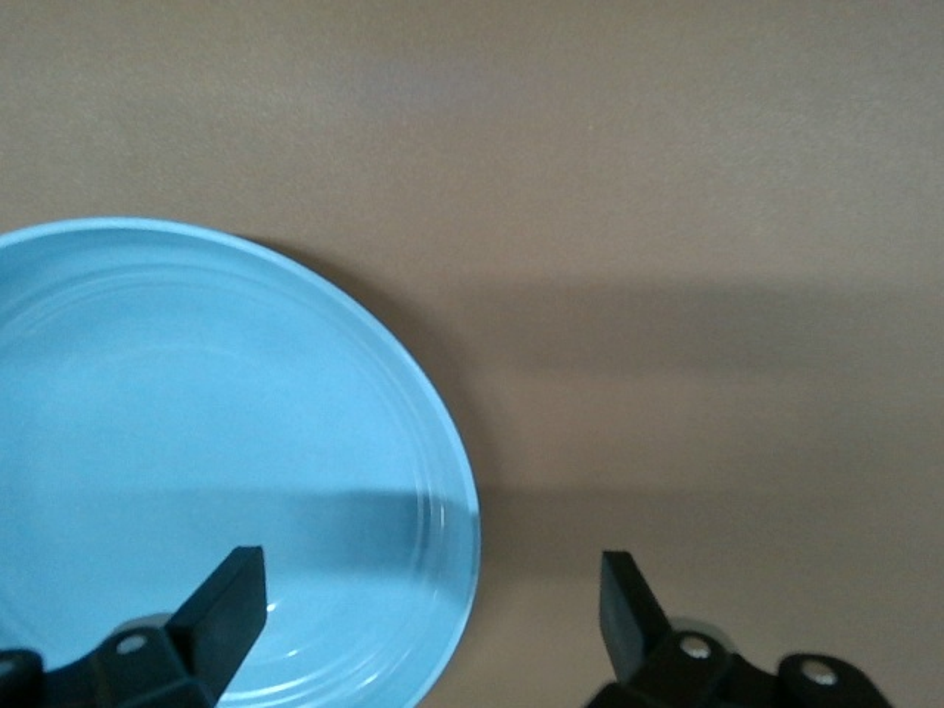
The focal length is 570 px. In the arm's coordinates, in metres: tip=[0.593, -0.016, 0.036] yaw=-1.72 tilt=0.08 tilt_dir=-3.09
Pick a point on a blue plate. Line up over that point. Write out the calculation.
Blue plate: at (193, 444)
Going straight down, the gripper lands at: (441, 521)
Offset right in the image ~ -0.083 m
Offset up in the image ~ 0.025 m
Image right, in the arm's axes = (cos(yaw), sin(yaw)) = (cos(-1.72), sin(-1.72)) = (-0.149, -0.989)
Image up, in the arm's axes = (-sin(yaw), cos(yaw)) = (0.989, -0.149)
Move = offset right * image right + offset up * image up = -0.083 * (-0.149, -0.989) + 0.025 * (0.989, -0.149) = (0.037, 0.078) m
Target = tip + move = (0.593, -0.016) + (0.037, 0.078) = (0.630, 0.062) m
Length of the move = sqrt(0.037**2 + 0.078**2) = 0.086 m
Already lined up (within 0.02 m)? 0.086 >= 0.02, so no
